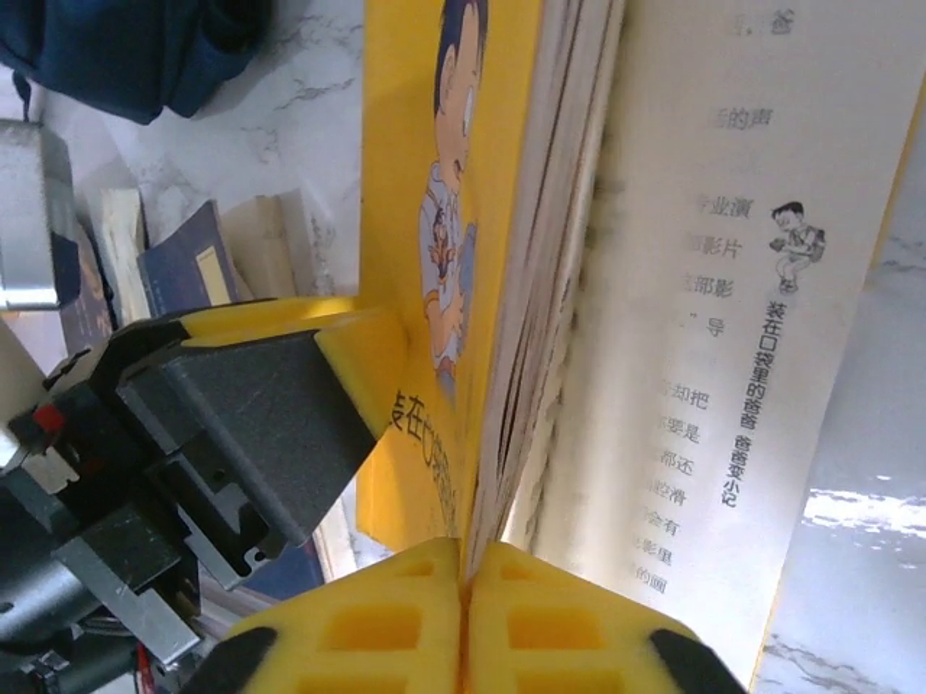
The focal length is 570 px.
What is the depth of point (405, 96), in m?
0.160
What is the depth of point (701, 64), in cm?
12.4
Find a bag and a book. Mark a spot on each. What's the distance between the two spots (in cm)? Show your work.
Bag: pixel (130, 58), depth ≈ 21.5 cm
Book: pixel (757, 126), depth ≈ 11.9 cm
Difference across the image ≈ 20.0 cm
Depth difference = 21.5 - 11.9 = 9.6 cm
Distance = √(difference across the image² + depth difference²) = √(20.0² + 9.6²) = 22.2 cm
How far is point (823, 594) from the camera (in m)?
0.127
